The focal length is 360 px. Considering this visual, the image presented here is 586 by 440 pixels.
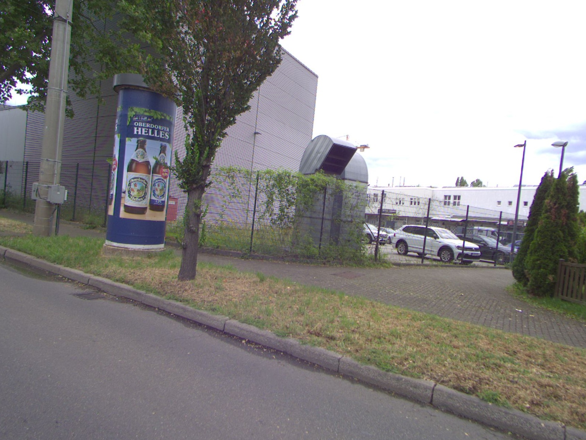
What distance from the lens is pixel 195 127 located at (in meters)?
6.25

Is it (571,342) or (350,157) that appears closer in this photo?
(571,342)

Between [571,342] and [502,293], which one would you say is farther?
[502,293]

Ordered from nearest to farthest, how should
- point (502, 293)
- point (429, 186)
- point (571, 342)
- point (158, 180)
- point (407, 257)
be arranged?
point (571, 342) → point (158, 180) → point (502, 293) → point (407, 257) → point (429, 186)

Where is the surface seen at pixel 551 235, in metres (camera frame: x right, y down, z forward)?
(6.82, 0.39, 9.38)

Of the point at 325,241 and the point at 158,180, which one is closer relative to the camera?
the point at 158,180

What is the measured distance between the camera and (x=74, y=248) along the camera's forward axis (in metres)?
9.24

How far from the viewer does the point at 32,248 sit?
28.4 feet

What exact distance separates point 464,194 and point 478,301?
69.5m

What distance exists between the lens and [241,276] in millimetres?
7722

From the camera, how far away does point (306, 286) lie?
23.9 feet

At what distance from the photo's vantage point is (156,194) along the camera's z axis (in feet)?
29.3

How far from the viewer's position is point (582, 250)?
9.82 metres

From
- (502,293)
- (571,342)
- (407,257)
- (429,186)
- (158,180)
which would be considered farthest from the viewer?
(429,186)

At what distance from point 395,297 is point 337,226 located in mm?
4589

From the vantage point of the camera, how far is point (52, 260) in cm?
794

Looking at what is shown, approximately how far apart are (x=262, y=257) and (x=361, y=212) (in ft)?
12.6

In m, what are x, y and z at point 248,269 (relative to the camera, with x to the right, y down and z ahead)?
(-1.21, 1.28, 9.71)

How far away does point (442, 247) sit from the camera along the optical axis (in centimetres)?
1482

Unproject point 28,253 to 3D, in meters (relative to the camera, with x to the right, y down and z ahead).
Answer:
(-6.16, 0.75, 8.55)

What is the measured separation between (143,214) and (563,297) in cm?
1058

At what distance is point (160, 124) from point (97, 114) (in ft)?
49.0

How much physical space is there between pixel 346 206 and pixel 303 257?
7.50 feet
